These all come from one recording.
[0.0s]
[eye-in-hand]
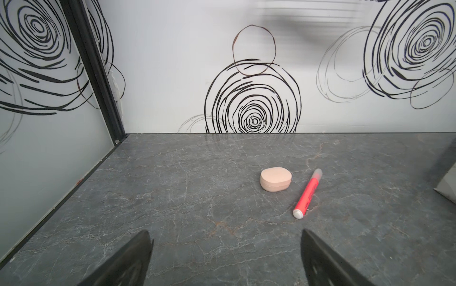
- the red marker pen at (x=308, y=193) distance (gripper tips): 236 mm
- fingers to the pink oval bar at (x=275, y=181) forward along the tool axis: 164 mm
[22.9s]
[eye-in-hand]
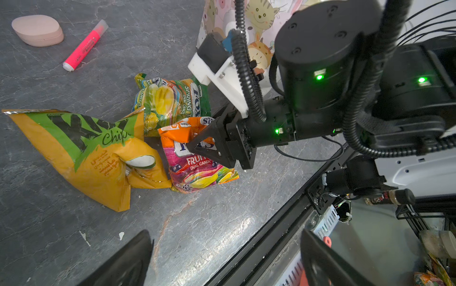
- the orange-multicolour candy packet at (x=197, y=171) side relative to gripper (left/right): left
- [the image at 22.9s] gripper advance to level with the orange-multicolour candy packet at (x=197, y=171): 136 mm
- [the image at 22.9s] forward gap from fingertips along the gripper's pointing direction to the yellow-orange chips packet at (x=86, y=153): 115 mm
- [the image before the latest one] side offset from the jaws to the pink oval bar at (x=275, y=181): right by 88 mm
